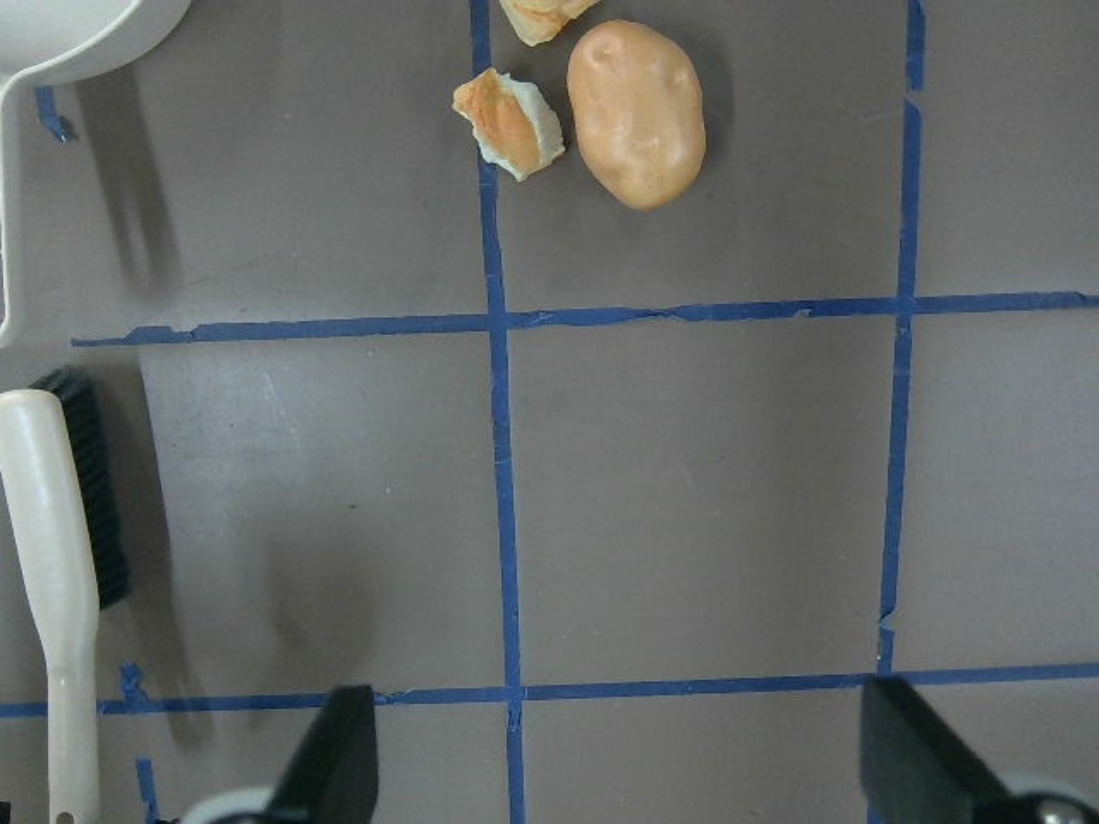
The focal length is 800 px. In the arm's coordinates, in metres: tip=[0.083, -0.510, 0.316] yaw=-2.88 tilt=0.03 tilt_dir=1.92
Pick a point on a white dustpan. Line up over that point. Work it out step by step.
White dustpan: pixel (112, 38)
Spot straight below the gripper: (573, 435)
Gap right in the image ≈ -0.223 m
Gap up in the image ≈ 0.212 m
Image right, in the arm's axes = (cos(yaw), sin(yaw)) = (cos(-2.88), sin(-2.88)) = (-0.966, -0.259)
Image up, in the arm's axes = (-sin(yaw), cos(yaw)) = (0.259, -0.966)
Move = gap right · image right + gap up · image up = -0.223 · (-0.966, -0.259) + 0.212 · (0.259, -0.966) = (0.270, -0.147) m
Goal = tip + move = (0.083, -0.510) + (0.270, -0.147) = (0.353, -0.657) m
Length of the move = √(0.270² + (-0.147)²) = 0.307 m
Lined up before the move (within 0.02 m)? 0.307 ≥ 0.02, so no
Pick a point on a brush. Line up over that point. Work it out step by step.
Brush: pixel (55, 472)
Spot straight below the gripper: (573, 435)
Gap right in the image ≈ -0.278 m
Gap up in the image ≈ -0.005 m
Image right, in the arm's axes = (cos(yaw), sin(yaw)) = (cos(-2.88), sin(-2.88)) = (-0.966, -0.259)
Image up, in the arm's axes = (-sin(yaw), cos(yaw)) = (0.259, -0.966)
Move = gap right · image right + gap up · image up = -0.278 · (-0.966, -0.259) + (-0.005) · (0.259, -0.966) = (0.267, 0.077) m
Goal = tip + move = (0.083, -0.510) + (0.267, 0.077) = (0.350, -0.433) m
Length of the move = √(0.267² + 0.077²) = 0.278 m
Lined up before the move (within 0.02 m)? 0.278 ≥ 0.02, so no
